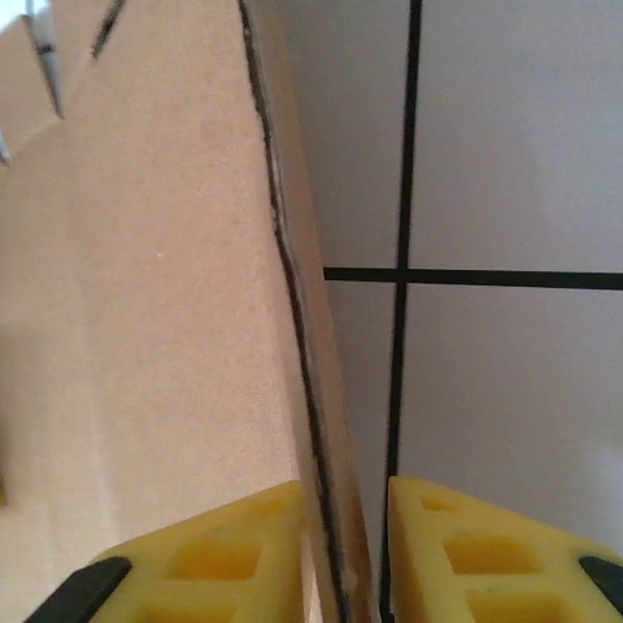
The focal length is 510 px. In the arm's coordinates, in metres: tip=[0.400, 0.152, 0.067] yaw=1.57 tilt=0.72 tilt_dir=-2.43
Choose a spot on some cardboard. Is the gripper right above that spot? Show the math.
Cardboard: at (121, 325)
Going straight down, the gripper lands at: (450, 451)
Offset right in the image ≈ -0.133 m
Offset up in the image ≈ 0.040 m
Image right, in the arm's axes = (cos(yaw), sin(yaw)) = (cos(1.57), sin(1.57)) = (0.001, 1.000)
Image up, in the arm's axes = (-sin(yaw), cos(yaw)) = (-1.000, 0.001)
Move = offset right × image right + offset up × image up = -0.133 × (0.001, 1.000) + 0.040 × (-1.000, 0.001) = (-0.040, -0.133) m
New position = tip + move = (0.400, 0.152) + (-0.040, -0.133) = (0.360, 0.019) m
Distance to move = √((-0.040)² + (-0.133)²) = 0.139 m
Lined up (within 0.02 m)? 0.139 ≥ 0.02, so no
